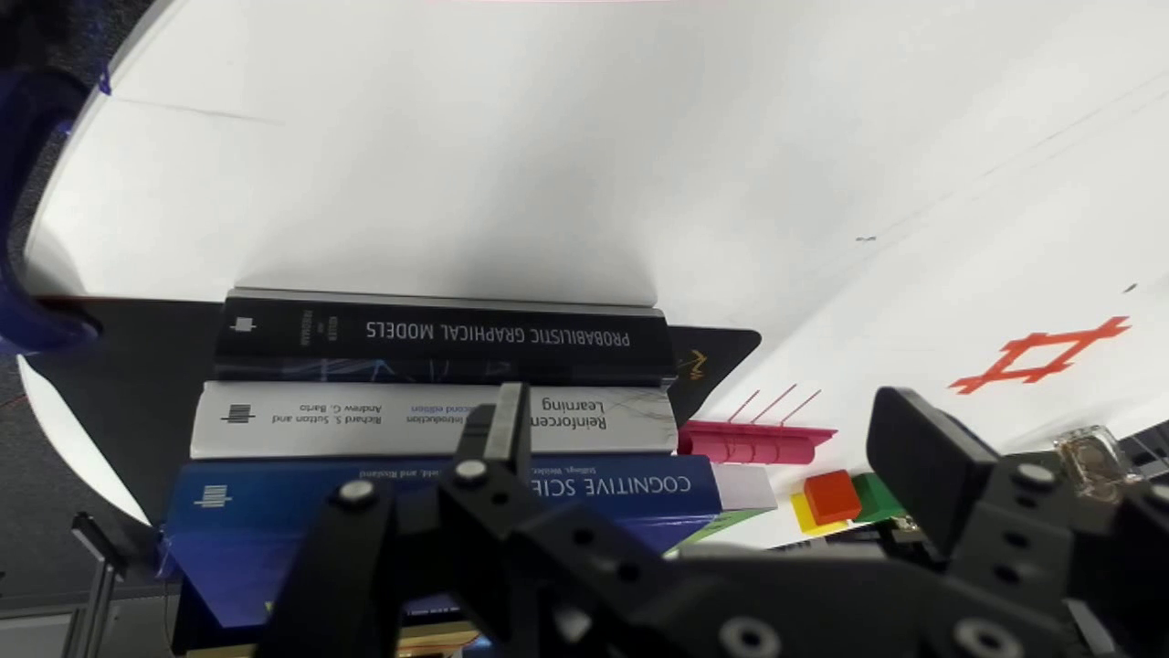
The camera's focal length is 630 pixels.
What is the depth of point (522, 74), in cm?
23.7
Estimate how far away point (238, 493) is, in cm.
26.9
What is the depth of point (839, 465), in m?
0.748
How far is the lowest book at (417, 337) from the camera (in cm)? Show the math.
Real span ≈ 23.6 cm
Edge pixels: (220, 334), (670, 341)
Span in the image = sqrt((670 - 220)^2 + (341 - 334)^2) = 450 px
Distance from the camera = focal length * real span / span in the image = 630 * 23.6 / 450 = 33.0 cm
